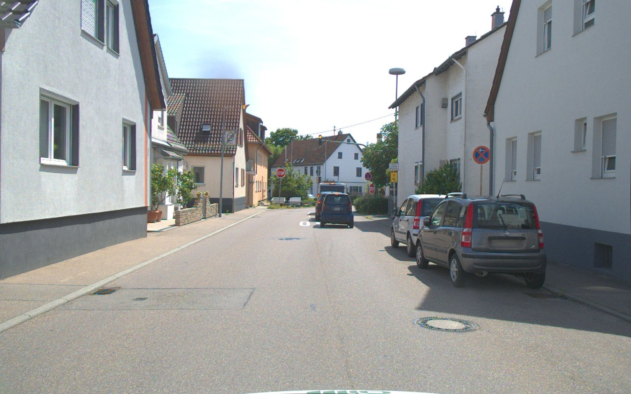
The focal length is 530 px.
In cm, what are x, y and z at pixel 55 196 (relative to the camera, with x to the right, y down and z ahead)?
(-519, 5, 1037)

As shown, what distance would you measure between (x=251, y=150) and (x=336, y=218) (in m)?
30.1

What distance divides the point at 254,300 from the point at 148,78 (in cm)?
1077

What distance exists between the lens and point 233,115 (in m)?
38.9

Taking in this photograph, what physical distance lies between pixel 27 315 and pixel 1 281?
8.71 ft

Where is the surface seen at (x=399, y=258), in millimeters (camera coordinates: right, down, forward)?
(1909, 1494, 12856)

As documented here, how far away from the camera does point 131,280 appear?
9.25 m

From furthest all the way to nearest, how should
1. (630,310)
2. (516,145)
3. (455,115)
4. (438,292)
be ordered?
(455,115), (516,145), (438,292), (630,310)

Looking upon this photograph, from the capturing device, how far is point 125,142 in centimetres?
1524

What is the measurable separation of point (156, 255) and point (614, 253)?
32.2 ft

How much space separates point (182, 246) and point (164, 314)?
28.4 feet

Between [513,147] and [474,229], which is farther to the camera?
[513,147]

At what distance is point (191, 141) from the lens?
123 ft

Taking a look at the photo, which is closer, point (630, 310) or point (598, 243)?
point (630, 310)

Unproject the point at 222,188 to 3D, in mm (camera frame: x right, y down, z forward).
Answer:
(-6827, -316, 36844)

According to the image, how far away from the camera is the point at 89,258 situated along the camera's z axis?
37.9ft

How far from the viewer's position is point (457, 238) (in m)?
9.10

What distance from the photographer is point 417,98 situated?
91.9 feet

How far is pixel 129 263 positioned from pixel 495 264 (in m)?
7.34

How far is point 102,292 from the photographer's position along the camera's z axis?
835 cm

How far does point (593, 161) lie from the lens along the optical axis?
34.9 ft

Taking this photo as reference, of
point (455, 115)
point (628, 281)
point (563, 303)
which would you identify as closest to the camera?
point (563, 303)

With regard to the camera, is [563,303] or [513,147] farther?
[513,147]
